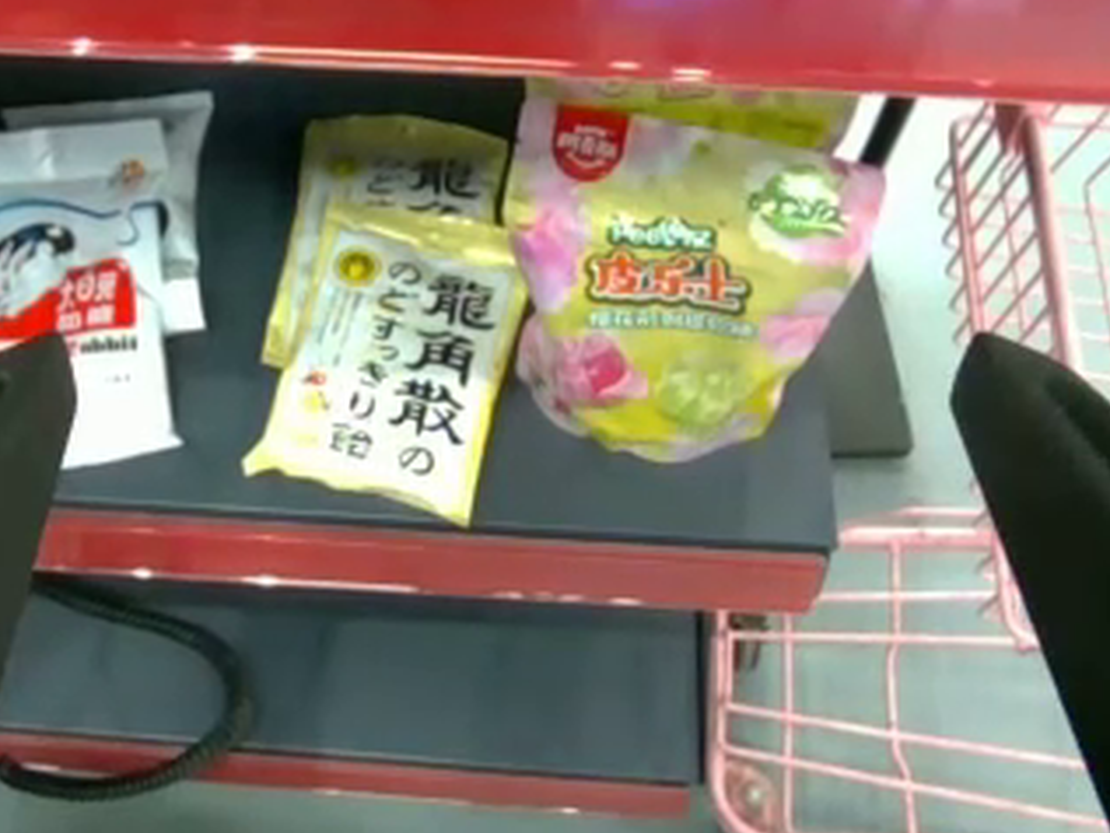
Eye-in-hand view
| the snack packets width (real) | 0.12 m |
| depth reading for the snack packets | 0.68 m |
